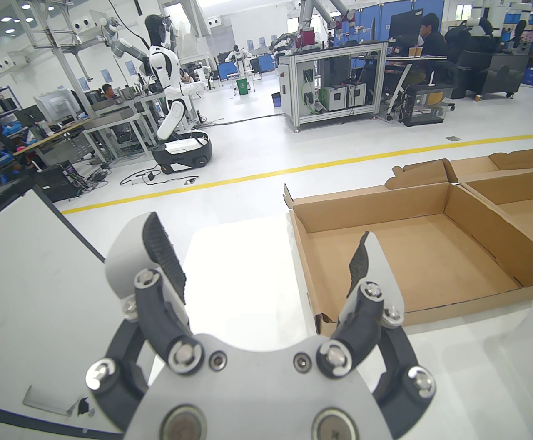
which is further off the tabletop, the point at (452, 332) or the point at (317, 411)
The point at (317, 411).
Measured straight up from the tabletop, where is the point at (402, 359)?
0.218 m.
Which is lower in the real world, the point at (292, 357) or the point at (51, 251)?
The point at (51, 251).
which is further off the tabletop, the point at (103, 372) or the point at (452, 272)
The point at (103, 372).
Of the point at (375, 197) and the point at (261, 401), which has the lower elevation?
The point at (375, 197).
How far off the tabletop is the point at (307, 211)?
0.043 m.
